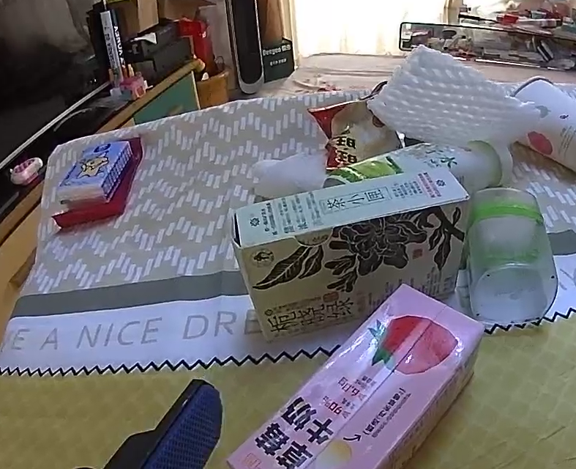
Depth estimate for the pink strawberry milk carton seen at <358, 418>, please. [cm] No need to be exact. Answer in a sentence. The camera is 18 cm from the pink strawberry milk carton seen at <358, 418>.
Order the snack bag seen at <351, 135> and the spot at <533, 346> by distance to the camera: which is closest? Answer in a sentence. The spot at <533, 346> is nearer the lens.
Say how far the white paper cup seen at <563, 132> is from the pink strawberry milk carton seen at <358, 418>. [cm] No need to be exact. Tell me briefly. Looks like 32 cm.
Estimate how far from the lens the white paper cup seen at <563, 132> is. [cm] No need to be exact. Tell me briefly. 34 cm.
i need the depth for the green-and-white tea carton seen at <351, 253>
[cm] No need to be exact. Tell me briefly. 23 cm, roughly.
